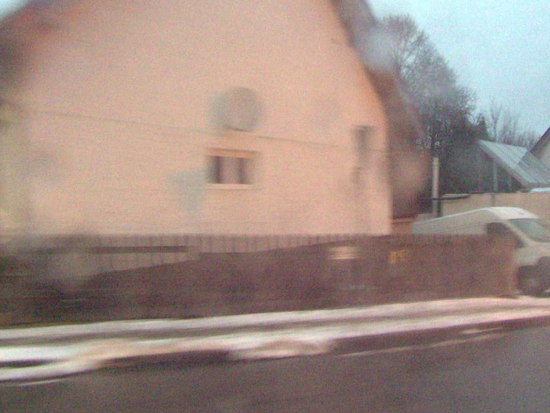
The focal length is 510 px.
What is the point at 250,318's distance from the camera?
7.72 m

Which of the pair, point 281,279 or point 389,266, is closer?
point 281,279

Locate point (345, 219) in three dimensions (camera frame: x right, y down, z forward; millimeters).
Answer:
(1814, 318, 12919)

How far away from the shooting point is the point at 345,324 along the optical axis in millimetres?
7528

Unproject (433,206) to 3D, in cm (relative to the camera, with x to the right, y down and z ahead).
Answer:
(622, 0, 1944)

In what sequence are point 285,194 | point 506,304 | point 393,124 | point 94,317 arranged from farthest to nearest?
point 393,124
point 285,194
point 506,304
point 94,317

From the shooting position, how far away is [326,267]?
27.6 feet

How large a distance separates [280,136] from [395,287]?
13.5ft

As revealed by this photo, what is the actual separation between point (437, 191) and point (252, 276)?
1459 centimetres

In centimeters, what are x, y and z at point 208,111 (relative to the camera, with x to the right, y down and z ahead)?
(-125, -172, 978)

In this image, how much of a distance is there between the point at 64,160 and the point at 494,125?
21.0 meters

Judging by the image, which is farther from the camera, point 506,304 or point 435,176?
point 435,176

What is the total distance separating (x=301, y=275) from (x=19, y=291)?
162 inches

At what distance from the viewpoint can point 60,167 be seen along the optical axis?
775 centimetres

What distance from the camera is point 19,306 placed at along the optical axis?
729 cm

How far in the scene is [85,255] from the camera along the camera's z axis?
7971 millimetres

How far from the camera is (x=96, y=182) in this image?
26.7 feet

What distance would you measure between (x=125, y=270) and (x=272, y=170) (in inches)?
168

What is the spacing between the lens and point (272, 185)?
11.0 meters

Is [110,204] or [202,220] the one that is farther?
[202,220]

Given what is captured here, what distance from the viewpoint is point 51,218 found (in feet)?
25.1

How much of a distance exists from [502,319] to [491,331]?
87 centimetres

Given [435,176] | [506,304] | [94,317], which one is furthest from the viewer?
[435,176]
